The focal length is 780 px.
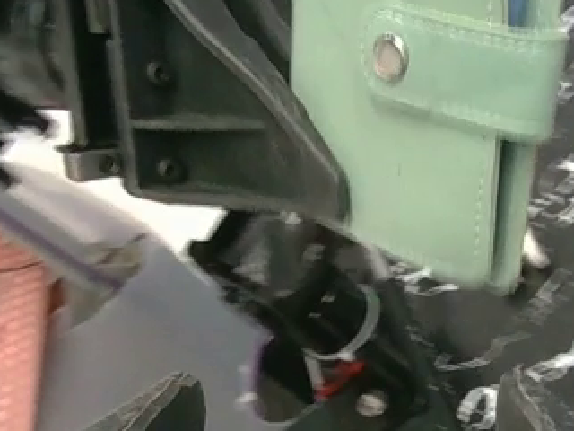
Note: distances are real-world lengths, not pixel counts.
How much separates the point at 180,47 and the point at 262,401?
0.41 m

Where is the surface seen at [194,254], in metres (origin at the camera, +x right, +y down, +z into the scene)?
(-0.057, 0.026, 0.507)

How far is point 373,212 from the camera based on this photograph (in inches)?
8.11

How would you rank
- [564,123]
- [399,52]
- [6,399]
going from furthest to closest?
[6,399] > [564,123] > [399,52]

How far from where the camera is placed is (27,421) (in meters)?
0.80

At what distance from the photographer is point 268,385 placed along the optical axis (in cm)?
61.1

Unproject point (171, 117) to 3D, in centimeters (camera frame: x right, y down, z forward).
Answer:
(-3.5, -3.0, 25.3)

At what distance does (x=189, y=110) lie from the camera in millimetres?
251

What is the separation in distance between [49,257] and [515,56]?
0.74 m

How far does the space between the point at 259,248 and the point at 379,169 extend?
299mm

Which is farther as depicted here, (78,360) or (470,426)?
(78,360)

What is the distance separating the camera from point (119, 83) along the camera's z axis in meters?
0.25

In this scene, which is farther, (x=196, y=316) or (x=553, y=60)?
(x=196, y=316)

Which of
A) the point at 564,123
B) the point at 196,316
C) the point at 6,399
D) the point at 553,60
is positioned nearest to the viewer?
the point at 553,60

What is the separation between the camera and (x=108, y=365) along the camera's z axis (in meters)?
0.78

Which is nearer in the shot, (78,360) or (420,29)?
(420,29)

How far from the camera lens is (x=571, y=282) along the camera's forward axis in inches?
19.14

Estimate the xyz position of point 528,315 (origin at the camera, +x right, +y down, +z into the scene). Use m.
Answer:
(0.159, 0.065, 0.494)

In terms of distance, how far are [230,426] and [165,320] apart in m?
0.18

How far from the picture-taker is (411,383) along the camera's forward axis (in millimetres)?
518

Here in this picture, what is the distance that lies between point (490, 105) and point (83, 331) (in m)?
0.74

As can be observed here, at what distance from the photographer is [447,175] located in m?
0.18
